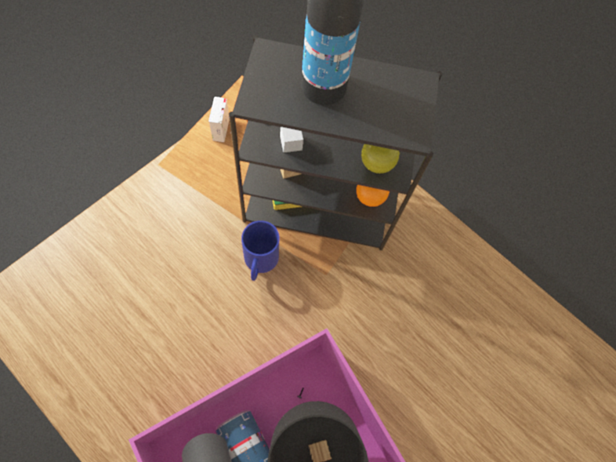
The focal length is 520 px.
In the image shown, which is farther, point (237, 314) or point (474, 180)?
point (474, 180)

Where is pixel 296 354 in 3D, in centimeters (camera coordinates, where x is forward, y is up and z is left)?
(103.3, -24.8, 2.3)

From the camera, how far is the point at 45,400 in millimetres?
1019

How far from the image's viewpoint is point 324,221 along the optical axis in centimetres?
120.2

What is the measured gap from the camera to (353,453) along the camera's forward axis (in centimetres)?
95.1

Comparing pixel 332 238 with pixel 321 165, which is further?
pixel 332 238

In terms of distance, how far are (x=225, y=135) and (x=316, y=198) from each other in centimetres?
35.0

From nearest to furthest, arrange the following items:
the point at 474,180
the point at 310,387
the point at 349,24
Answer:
the point at 349,24
the point at 310,387
the point at 474,180

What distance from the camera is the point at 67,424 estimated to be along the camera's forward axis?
100.3 cm

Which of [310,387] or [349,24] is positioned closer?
[349,24]

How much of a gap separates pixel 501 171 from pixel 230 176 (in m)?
1.249

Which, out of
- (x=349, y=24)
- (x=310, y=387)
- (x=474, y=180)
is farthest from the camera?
(x=474, y=180)

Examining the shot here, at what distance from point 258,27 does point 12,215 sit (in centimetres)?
125.9

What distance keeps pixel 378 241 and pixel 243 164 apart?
378 mm

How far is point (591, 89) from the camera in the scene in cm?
224.5

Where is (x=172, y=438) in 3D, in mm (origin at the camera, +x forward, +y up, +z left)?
(1002, -404, 264)

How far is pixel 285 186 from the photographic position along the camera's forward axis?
108.3 centimetres

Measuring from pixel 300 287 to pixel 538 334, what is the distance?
0.532 meters

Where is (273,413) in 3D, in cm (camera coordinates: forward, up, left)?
(103.3, -36.5, 7.0)

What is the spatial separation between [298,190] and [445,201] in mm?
1049

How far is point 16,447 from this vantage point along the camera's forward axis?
154.4cm

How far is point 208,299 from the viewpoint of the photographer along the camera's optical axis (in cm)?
112.1

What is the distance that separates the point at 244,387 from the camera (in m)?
1.046
